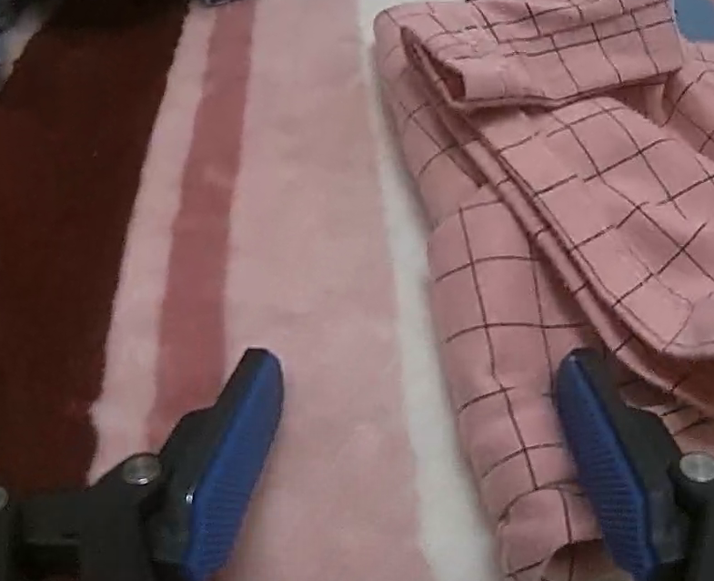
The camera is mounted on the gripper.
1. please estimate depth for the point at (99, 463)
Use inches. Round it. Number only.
5
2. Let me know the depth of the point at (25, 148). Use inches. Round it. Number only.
6
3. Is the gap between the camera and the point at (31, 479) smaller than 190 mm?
yes
